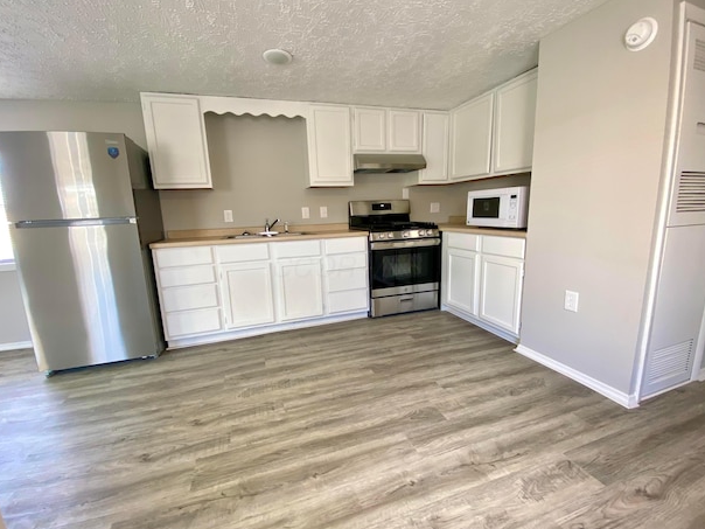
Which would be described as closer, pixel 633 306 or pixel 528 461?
pixel 528 461

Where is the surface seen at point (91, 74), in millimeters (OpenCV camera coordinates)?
(-1911, -1392, 2279)

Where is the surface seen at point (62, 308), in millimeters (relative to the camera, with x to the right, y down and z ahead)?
(-2196, 336, 2343)

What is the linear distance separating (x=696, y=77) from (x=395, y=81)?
1.83m

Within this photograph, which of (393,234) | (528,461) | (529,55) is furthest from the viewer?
(393,234)

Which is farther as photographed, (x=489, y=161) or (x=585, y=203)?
(x=489, y=161)

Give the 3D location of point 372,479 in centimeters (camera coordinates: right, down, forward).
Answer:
(9, 94, 137)

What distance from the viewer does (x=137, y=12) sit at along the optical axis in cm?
163

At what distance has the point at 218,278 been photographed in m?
2.81

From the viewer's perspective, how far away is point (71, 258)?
231 centimetres

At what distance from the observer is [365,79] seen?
8.60 feet

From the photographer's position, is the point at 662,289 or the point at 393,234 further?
the point at 393,234

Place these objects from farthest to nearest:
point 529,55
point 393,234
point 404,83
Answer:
point 393,234 > point 404,83 > point 529,55

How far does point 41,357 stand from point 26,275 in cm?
64

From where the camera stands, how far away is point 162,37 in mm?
1867

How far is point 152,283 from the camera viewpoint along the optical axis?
2662 millimetres

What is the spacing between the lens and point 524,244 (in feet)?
7.86

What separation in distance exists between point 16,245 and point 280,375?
2098 mm

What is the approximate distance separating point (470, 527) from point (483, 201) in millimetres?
2512

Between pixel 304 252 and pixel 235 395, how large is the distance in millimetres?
1417

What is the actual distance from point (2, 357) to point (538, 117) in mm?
4727

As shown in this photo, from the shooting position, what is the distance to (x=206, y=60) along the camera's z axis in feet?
7.10

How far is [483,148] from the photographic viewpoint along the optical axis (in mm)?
3050
